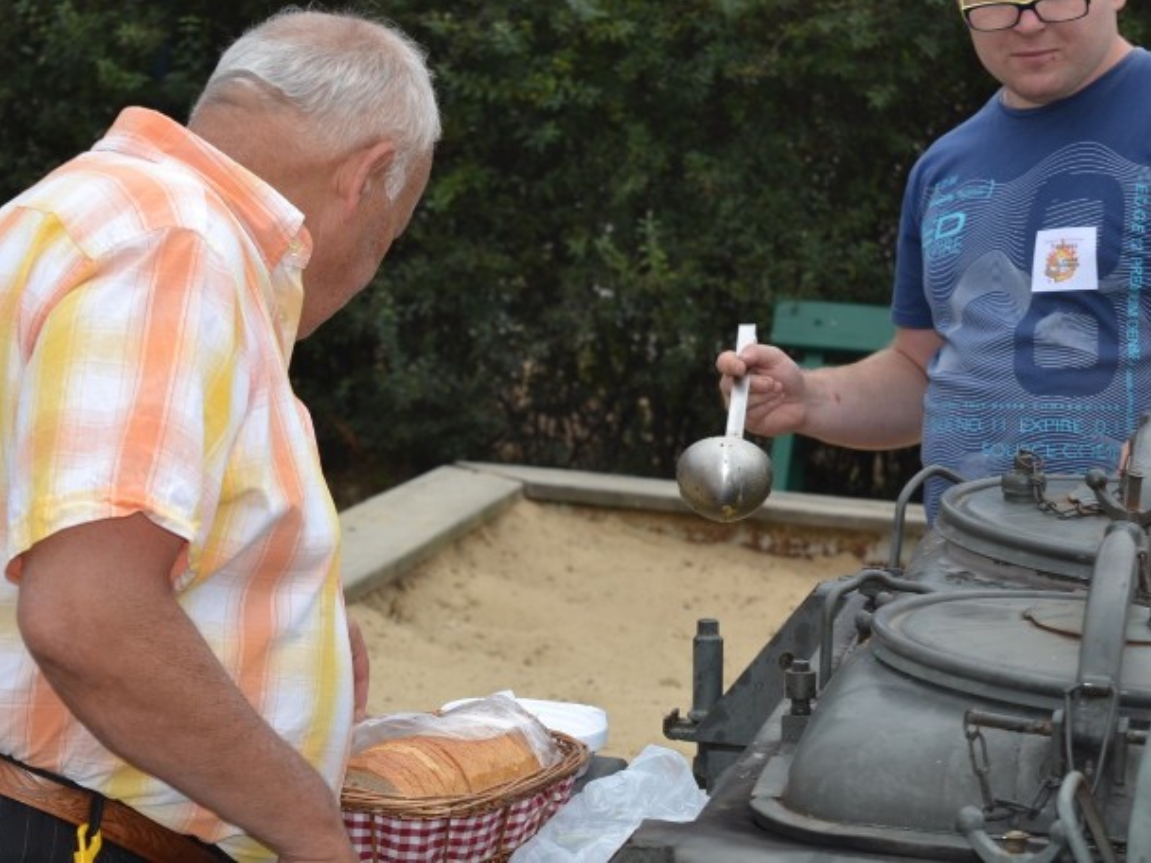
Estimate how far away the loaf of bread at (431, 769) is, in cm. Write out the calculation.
Opposite edges: (346, 771), (541, 764)
Physical size ≈ 24.6 cm
Size in the image = √((541 - 346)² + (771 - 764)²) = 195 px
Focal length ≈ 1980 px
Distance from the camera = focal length · physical size / size in the image = 1980 · 24.6 / 195 = 249.8 cm
